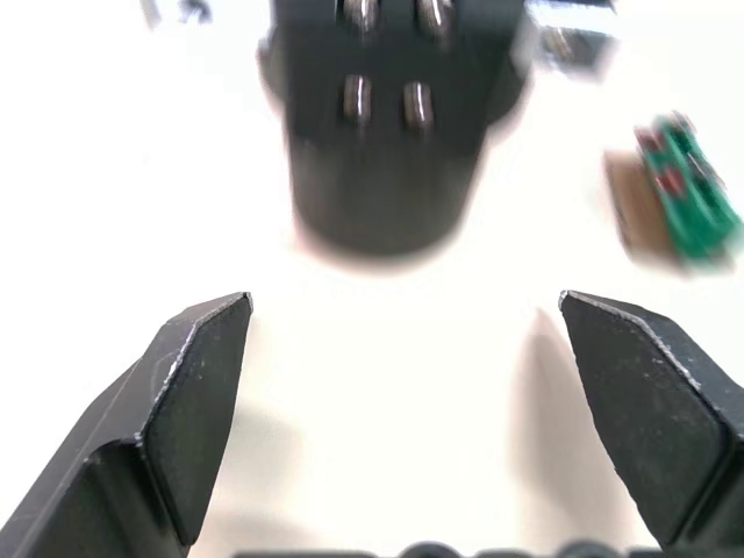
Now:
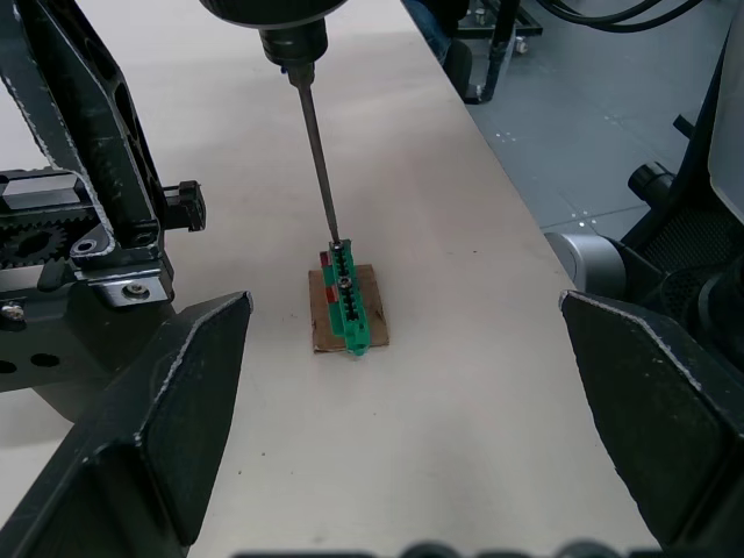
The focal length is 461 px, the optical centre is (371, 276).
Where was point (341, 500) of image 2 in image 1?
hidden
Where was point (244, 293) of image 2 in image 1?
on the gripper
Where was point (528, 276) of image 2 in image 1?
out of view
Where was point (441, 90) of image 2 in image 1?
out of view
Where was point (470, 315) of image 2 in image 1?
out of view
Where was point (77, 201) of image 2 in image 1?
out of view
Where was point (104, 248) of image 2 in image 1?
out of view
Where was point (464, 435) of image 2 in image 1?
out of view
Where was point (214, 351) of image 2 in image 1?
on the gripper
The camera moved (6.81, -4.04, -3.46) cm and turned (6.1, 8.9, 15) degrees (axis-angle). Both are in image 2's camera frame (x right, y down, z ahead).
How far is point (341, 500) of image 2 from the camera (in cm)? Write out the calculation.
Match in image 1: hidden, so can't triangulate
Estimated depth ~ 13.2 cm
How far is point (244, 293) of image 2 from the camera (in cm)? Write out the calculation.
Match in image 1: it moves with the camera, so can't triangulate
Estimated depth ~ 9.9 cm
